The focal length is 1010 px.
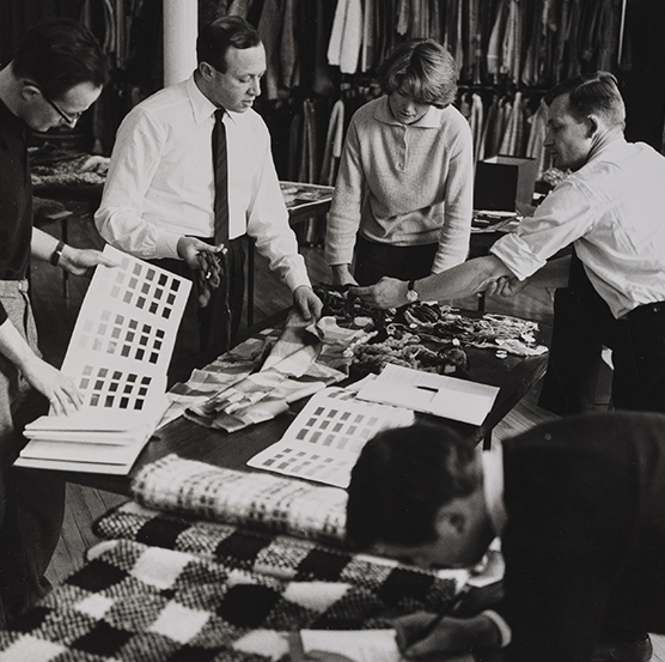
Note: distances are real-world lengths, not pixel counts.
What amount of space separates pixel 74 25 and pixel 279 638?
4.22 feet

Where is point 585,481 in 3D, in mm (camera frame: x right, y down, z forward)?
(356, 212, 1409)

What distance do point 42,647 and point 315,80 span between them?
617cm

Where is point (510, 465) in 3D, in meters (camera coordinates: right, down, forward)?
(0.25, 0.19, 1.43)

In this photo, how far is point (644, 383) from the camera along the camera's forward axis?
2726 mm

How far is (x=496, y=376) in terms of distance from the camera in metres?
2.60

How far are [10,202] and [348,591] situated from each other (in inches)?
45.8

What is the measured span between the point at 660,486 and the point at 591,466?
0.41 ft

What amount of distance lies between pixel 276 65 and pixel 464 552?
622 cm

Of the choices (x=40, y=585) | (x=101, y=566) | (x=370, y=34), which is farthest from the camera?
(x=370, y=34)

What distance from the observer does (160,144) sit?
293 cm

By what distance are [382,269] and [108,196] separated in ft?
3.57

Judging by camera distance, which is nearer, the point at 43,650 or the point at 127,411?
the point at 43,650

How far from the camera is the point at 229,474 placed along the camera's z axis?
6.15 ft

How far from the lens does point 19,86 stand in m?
2.08

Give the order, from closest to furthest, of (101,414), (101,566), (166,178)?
(101,566) → (101,414) → (166,178)

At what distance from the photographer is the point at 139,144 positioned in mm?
2899

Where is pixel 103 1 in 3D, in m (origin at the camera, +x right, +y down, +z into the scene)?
(-1.74, -2.50, 7.73)

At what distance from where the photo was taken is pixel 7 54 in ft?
29.4

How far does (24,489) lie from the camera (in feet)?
8.00

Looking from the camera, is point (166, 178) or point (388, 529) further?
point (166, 178)

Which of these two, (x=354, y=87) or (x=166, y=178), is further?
(x=354, y=87)

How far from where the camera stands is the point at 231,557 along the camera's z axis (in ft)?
5.24
